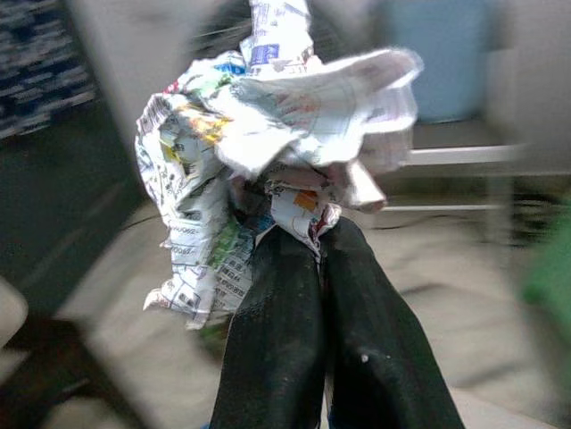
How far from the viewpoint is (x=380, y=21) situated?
3.244 ft

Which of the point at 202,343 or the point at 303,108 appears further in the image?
the point at 202,343

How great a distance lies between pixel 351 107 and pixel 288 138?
13 mm

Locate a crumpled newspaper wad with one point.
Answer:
[268, 133]

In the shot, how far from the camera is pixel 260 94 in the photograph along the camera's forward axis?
75 mm

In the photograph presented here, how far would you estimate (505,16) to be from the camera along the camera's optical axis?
1004mm

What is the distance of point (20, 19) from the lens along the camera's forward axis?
0.92 meters

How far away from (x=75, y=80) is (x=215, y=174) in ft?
3.94

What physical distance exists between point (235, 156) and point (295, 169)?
13 mm

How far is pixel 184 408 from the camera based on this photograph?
0.83m

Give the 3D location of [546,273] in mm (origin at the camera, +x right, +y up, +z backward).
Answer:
(610, -141, -844)

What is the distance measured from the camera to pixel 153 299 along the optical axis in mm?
95

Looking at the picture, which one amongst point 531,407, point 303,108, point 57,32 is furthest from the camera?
point 57,32

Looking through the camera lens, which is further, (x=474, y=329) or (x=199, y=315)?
(x=474, y=329)

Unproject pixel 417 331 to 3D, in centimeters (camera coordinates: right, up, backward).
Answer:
(2.3, -2.0, -6.2)

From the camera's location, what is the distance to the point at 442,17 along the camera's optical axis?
935 mm

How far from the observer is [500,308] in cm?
92.2

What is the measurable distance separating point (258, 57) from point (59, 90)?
3.834 ft
